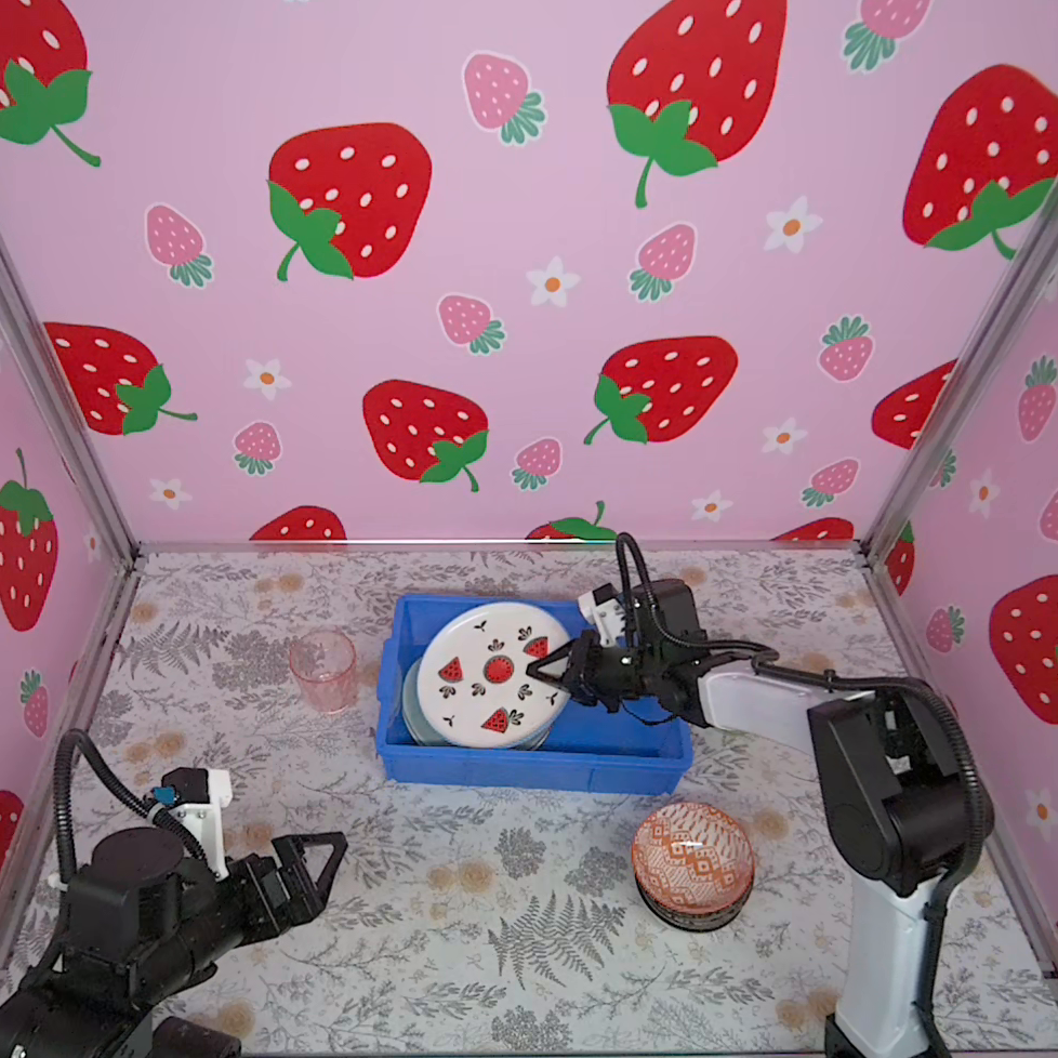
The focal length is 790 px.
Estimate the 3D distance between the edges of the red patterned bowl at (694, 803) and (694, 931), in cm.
12.8
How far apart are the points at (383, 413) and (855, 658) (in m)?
0.743
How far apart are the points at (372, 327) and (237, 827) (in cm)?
63.8
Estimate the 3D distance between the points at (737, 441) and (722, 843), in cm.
59.4
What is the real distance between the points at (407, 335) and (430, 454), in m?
0.185
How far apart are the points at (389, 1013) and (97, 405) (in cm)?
86.2
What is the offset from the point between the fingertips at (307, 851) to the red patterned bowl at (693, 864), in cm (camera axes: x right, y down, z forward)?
38.4, 5.2, 13.0
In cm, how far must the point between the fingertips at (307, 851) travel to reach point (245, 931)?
10.9
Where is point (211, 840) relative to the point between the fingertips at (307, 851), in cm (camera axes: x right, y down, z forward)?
-5.9, -3.4, -8.5
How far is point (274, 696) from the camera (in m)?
1.068
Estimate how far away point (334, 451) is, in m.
1.148
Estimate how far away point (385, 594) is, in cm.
118.5
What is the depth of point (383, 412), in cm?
109.9
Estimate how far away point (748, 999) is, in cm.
82.3
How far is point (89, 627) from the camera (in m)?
1.191
